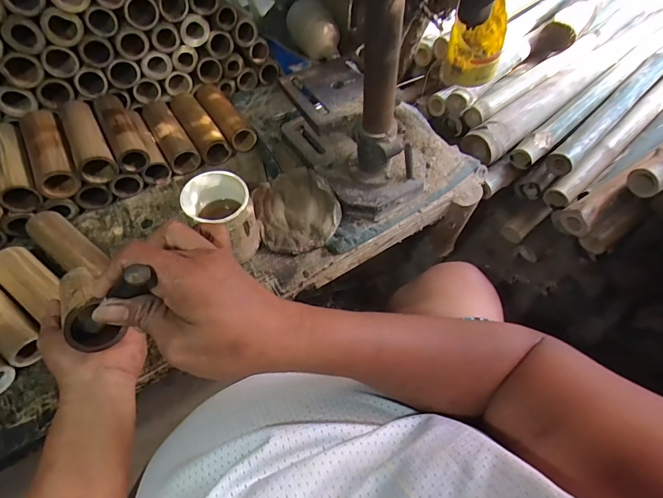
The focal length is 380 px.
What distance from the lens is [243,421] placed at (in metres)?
0.33

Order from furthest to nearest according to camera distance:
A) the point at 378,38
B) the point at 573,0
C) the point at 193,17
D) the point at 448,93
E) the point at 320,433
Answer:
the point at 573,0, the point at 448,93, the point at 193,17, the point at 378,38, the point at 320,433

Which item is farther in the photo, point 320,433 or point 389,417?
point 389,417

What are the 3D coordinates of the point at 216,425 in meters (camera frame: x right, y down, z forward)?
(-0.102, 0.156, 0.333)

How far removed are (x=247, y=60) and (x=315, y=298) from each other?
0.64m

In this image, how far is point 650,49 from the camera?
0.86 metres

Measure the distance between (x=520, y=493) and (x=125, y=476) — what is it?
31.3 centimetres

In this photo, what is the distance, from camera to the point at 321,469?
26.4 centimetres

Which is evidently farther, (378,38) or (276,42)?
(276,42)

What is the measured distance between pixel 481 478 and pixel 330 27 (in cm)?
87.0

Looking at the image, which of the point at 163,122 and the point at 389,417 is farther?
the point at 163,122

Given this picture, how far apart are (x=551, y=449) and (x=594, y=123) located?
28.47 inches

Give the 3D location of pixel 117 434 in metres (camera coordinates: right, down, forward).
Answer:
(-0.190, 0.164, 0.333)

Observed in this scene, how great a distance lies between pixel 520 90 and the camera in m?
0.81

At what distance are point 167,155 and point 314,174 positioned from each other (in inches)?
10.89

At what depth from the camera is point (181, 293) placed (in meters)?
0.22

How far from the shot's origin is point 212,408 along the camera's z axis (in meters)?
0.35

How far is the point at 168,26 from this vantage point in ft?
2.24

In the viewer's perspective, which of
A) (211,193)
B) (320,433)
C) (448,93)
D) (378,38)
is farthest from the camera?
(448,93)

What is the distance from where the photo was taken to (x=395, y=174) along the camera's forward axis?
0.63 metres

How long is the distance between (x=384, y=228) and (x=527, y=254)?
39.0cm

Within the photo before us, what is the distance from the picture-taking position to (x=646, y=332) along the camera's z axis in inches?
31.61

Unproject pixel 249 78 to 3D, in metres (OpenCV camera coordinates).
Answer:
(-0.192, -0.398, 0.878)
